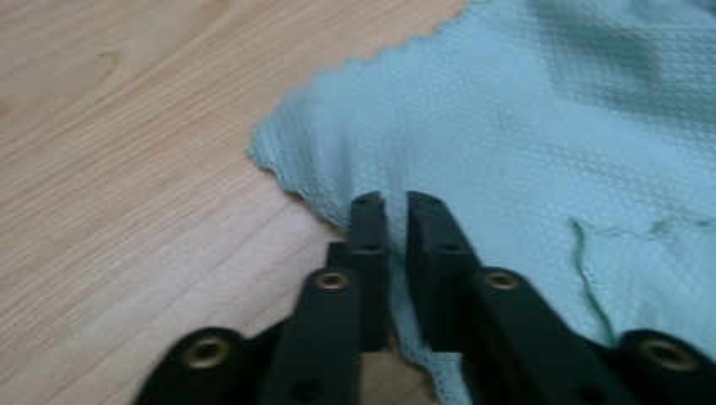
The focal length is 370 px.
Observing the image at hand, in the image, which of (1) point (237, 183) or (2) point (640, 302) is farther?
(1) point (237, 183)

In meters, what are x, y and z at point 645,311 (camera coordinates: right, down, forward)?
(0.072, 0.027, 0.091)

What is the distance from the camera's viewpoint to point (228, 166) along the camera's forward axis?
0.12 metres

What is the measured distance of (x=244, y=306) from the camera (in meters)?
0.11

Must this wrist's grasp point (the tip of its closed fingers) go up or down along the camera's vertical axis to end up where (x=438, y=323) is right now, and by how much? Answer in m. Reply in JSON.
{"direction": "down", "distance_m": 0.017}

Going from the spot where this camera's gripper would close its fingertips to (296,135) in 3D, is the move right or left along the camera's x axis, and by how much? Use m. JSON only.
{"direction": "left", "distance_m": 0.029}

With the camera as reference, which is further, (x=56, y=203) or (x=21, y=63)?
(x=21, y=63)

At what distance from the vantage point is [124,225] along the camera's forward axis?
0.12 meters

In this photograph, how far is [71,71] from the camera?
0.463ft

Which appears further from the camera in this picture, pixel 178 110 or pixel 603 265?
pixel 178 110

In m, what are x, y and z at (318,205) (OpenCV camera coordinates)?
(-0.012, 0.001, 0.107)

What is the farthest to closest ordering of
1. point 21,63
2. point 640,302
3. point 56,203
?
point 21,63
point 56,203
point 640,302

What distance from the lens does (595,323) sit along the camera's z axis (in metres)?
0.09

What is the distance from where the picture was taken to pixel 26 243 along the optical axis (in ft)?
0.38

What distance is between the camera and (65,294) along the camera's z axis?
10.9 centimetres

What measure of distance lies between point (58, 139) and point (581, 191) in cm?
17.5

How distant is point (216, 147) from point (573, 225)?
11.5 cm

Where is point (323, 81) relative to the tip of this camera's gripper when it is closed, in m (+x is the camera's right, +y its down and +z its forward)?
(-0.021, -0.049, 0.011)

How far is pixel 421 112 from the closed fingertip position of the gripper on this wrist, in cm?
4.1

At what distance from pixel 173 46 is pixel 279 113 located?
0.06 meters

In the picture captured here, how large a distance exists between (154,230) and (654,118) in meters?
0.16

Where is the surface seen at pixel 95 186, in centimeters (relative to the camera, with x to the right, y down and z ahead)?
(-8.8, -0.6, 12.2)

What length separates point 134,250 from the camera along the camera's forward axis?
0.11m

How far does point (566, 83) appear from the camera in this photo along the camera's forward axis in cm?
12.9

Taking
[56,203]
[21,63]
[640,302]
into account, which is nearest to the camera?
[640,302]

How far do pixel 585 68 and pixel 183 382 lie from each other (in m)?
0.15

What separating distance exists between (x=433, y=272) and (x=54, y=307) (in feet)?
0.36
